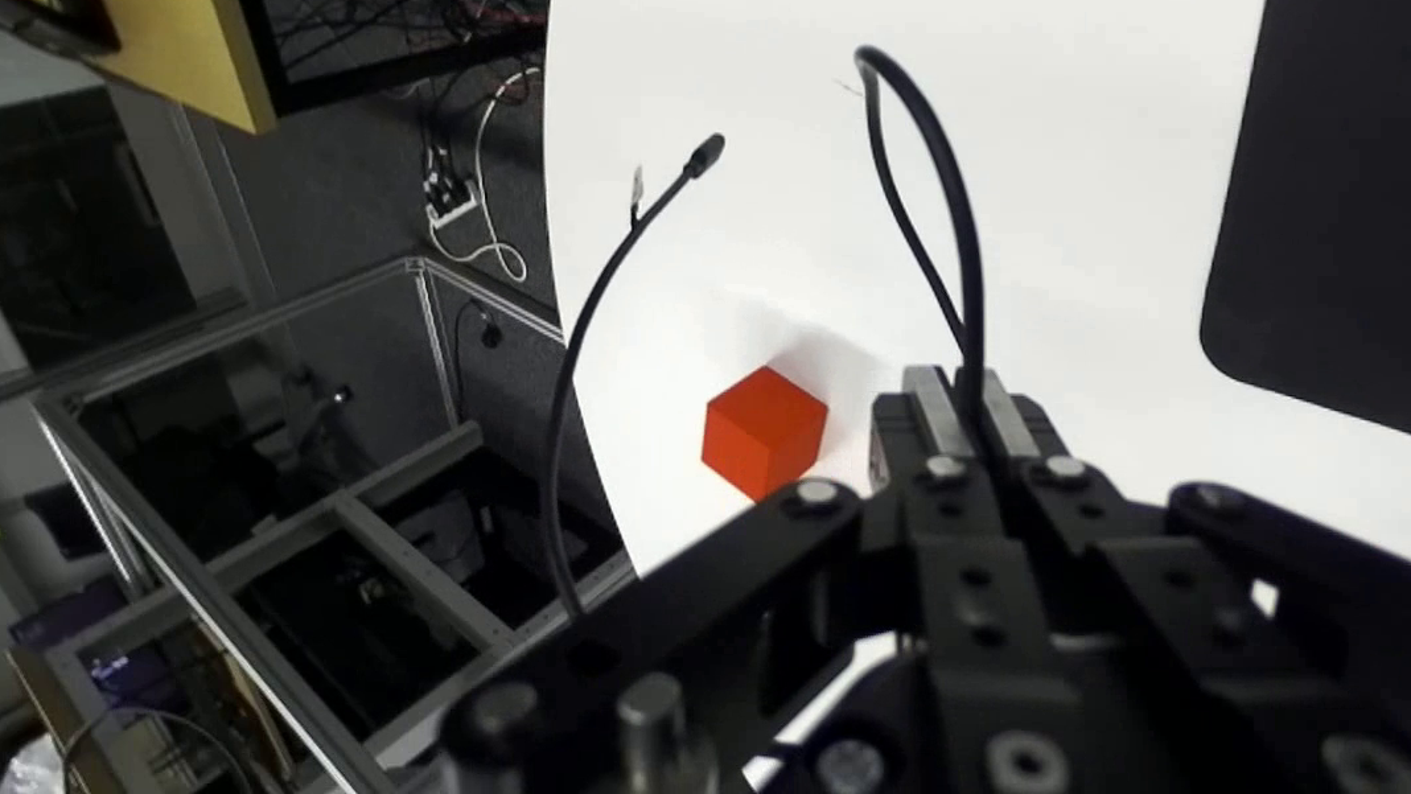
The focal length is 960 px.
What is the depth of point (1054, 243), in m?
0.405
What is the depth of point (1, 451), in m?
4.258
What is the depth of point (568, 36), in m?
0.574
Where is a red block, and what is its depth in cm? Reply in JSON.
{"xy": [762, 441], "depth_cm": 53.3}
